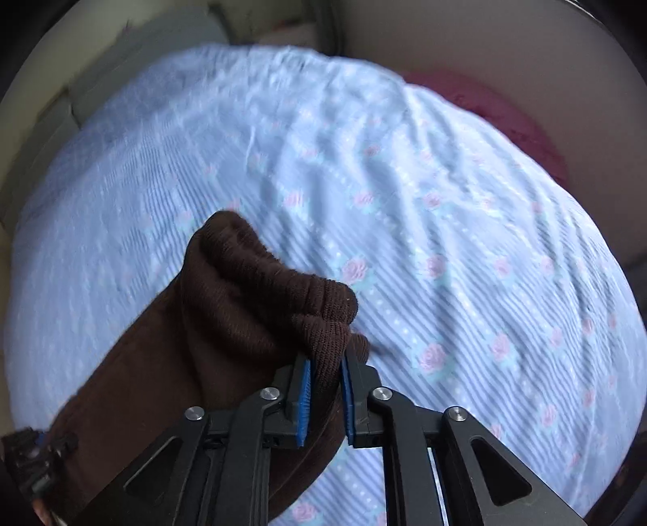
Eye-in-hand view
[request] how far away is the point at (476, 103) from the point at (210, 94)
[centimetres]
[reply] 88.8cm
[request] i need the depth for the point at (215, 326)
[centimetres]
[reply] Estimated at 12.8cm.
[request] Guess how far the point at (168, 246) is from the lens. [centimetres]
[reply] Around 22.5cm.
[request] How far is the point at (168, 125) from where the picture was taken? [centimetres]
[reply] 36.4cm or so.
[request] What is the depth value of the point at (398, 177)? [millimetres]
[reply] Approximately 224mm.
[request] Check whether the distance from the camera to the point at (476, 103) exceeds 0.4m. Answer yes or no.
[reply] yes
